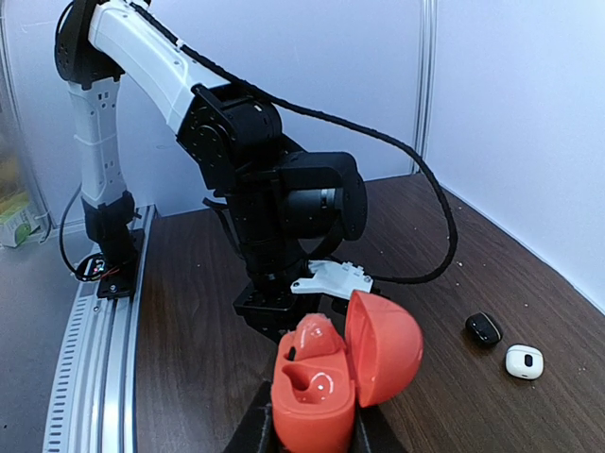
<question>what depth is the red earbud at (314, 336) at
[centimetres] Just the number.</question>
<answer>8.8</answer>
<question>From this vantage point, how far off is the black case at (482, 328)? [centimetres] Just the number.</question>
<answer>36.6</answer>
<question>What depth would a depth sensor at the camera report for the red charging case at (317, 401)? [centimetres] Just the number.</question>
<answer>6.9</answer>
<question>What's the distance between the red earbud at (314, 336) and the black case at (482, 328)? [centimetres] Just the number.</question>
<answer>37.6</answer>
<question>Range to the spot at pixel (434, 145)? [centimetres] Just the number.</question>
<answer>81.4</answer>
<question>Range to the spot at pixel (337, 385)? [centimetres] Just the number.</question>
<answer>7.2</answer>
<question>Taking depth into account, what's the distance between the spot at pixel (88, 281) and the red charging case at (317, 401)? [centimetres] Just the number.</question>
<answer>56.7</answer>
